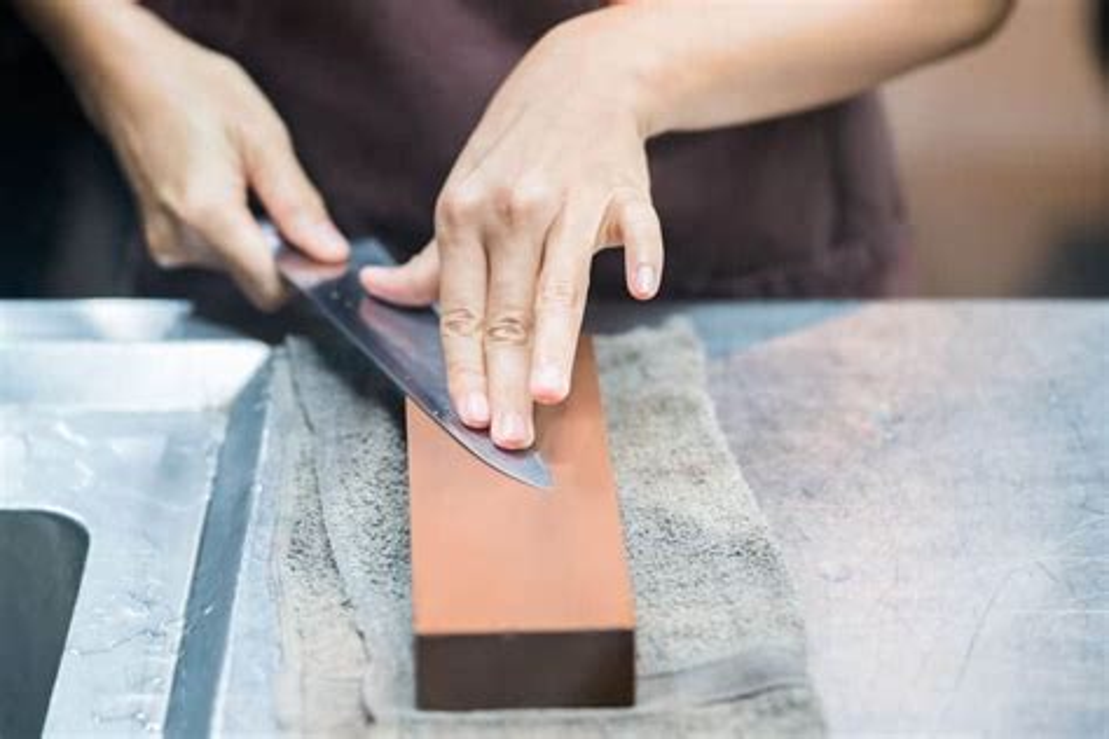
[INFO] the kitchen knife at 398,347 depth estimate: 111.1 centimetres
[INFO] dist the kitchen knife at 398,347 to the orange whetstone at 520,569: 19.1 centimetres
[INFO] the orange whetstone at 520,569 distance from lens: 94.6 centimetres
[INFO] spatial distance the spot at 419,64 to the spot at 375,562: 30.1 centimetres
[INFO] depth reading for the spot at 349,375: 114.1 centimetres
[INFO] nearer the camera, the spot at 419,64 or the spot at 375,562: the spot at 375,562
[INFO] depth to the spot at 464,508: 98.5 centimetres
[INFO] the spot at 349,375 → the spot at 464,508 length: 17.3 centimetres
